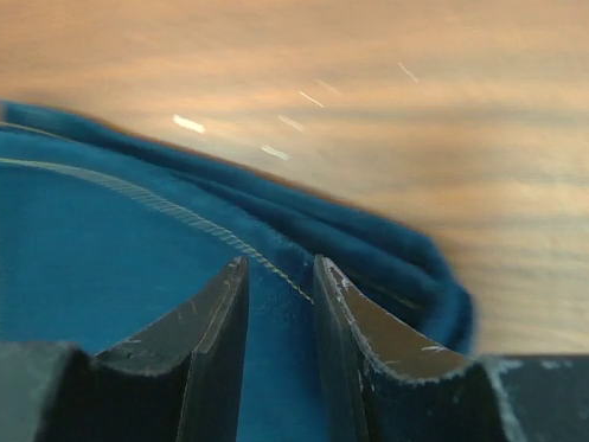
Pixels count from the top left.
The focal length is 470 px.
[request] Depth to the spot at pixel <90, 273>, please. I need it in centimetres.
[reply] Approximately 22.5 cm.
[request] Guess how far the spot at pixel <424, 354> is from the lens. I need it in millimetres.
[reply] It's roughly 74 mm from the lens.
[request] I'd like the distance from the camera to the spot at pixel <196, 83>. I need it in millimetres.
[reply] Close to 206 mm.
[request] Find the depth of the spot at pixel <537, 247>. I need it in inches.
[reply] Roughly 6.7 in from the viewpoint.
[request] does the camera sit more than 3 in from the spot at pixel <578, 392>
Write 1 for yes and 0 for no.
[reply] 0
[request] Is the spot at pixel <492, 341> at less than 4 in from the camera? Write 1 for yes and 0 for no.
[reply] 0
